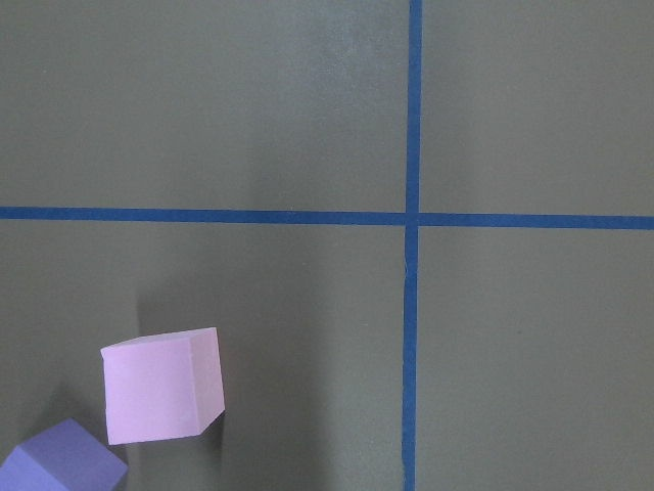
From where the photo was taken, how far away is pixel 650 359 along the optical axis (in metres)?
0.350

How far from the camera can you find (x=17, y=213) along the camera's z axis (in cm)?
37.9

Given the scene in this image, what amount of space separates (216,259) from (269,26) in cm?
19.0

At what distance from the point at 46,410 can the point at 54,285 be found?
9.8 centimetres

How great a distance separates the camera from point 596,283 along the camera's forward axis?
355mm

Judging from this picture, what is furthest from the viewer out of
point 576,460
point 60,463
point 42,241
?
point 42,241

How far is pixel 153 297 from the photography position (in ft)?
1.214

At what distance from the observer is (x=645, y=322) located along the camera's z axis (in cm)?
35.2

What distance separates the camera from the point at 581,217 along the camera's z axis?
0.357m

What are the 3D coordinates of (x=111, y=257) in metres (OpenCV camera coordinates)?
(-0.170, 0.011, 0.373)

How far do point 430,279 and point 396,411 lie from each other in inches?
4.06

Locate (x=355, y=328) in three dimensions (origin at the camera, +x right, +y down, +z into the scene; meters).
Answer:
(0.021, 0.065, 0.362)

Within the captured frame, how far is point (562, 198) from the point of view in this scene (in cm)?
35.9

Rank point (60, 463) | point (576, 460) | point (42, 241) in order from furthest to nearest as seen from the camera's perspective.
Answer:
1. point (42, 241)
2. point (576, 460)
3. point (60, 463)

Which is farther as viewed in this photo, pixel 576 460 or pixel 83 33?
pixel 83 33

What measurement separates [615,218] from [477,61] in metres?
0.159

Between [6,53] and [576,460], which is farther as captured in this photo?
[6,53]

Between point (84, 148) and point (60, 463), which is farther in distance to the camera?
point (84, 148)

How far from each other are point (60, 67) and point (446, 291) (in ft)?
1.171

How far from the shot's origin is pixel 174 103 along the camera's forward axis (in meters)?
0.377

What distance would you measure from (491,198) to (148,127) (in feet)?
0.902

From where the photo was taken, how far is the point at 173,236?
1.219ft

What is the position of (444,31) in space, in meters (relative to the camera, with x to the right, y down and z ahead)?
(0.092, -0.167, 0.369)
